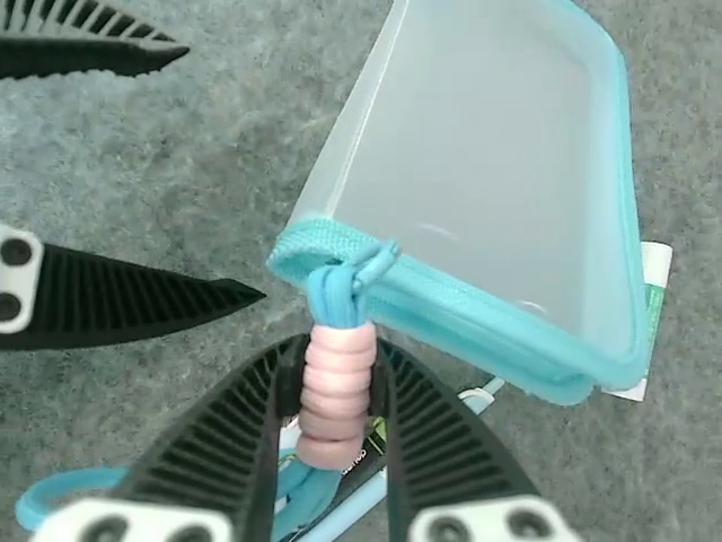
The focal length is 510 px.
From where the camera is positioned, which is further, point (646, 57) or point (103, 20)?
point (646, 57)

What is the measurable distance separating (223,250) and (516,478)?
0.194 meters

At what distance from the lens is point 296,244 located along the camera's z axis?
14.2 cm

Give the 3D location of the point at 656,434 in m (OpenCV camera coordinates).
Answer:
(0.153, 0.088, 0.276)

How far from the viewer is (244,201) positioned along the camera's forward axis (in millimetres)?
250

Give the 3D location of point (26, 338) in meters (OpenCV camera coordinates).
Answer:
(-0.068, 0.013, 0.100)

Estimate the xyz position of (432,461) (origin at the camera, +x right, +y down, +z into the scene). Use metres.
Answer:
(0.011, 0.033, 0.089)

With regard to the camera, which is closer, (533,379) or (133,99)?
(533,379)

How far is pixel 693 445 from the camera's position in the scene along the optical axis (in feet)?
0.916

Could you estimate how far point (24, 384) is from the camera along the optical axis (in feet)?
0.758

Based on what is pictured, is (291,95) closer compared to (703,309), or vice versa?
(291,95)

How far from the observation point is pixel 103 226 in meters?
0.239

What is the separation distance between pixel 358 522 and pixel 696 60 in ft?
1.040

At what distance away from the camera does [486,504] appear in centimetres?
7.9

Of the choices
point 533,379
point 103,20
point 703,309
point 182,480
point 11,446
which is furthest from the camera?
point 703,309

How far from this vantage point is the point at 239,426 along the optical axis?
0.096 meters

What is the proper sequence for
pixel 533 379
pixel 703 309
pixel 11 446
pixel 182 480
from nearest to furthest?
pixel 182 480 < pixel 533 379 < pixel 11 446 < pixel 703 309

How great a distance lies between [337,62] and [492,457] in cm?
22.5

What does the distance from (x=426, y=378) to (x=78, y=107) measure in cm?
22.3

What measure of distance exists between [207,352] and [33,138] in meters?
0.128

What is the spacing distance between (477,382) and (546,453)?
52 millimetres

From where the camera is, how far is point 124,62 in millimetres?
130

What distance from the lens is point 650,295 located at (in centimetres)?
26.2
